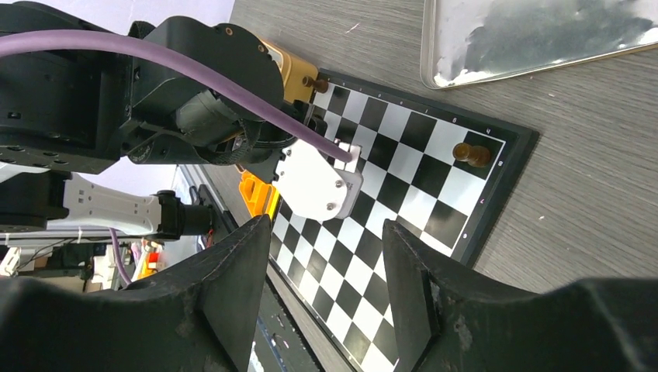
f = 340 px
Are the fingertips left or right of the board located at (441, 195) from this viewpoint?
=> Left
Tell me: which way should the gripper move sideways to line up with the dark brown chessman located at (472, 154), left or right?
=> Right
